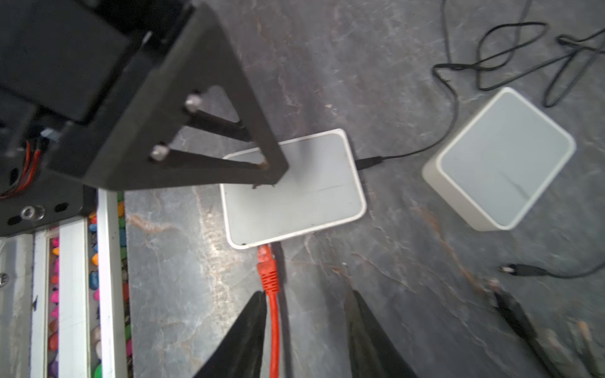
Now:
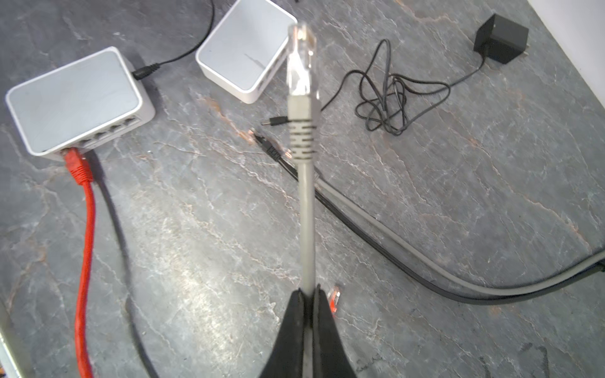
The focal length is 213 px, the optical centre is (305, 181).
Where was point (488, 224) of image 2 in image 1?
out of view
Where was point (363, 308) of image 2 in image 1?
out of view
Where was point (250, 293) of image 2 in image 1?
out of view
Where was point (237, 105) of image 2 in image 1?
[462, 230]
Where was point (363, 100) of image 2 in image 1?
out of view
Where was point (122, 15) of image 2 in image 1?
[337, 87]
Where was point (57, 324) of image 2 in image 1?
out of view
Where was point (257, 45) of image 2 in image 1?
[519, 164]
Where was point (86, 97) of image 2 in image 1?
[303, 186]
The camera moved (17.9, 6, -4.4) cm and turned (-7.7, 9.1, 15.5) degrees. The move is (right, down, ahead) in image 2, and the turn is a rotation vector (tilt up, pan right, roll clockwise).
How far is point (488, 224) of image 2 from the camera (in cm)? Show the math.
Match in image 1: out of view, so can't triangulate
Depth ~ 25.2 cm
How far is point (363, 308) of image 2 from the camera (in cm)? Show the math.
Match in image 1: out of view, so can't triangulate
Depth ~ 22.3 cm
